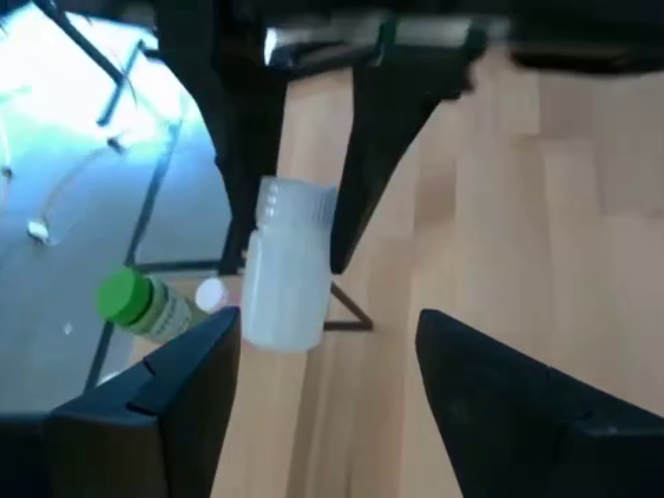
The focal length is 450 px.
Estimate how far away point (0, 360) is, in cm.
184.6
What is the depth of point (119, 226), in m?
1.876
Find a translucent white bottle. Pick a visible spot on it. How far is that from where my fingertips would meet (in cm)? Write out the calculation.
Where the fingertips would meet: pixel (331, 332), depth ≈ 11.0 cm
Translucent white bottle: pixel (288, 277), depth ≈ 15.9 cm
Ahead = object depth - fingertip depth = 15.9 - 11.0 = 4.9 cm
Right of the fingertips ≈ -1.1 cm
Down from the fingertips ≈ -1.1 cm
Distance = sqrt(ahead^2 + right^2 + down^2) = sqrt(4.9^2 + (-1.1)^2 + (-1.1)^2) = 5.1 cm
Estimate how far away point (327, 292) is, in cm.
16.8
